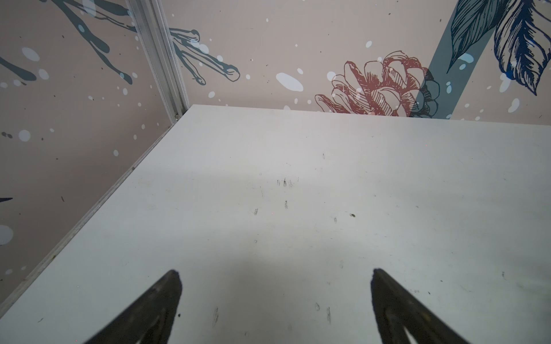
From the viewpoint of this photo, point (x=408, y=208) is 25.0 centimetres away.
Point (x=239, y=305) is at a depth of 17.3 centimetres.
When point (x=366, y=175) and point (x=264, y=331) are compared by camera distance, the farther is point (x=366, y=175).
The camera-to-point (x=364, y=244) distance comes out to 21.5 centimetres.
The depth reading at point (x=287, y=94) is 45.1 centimetres.
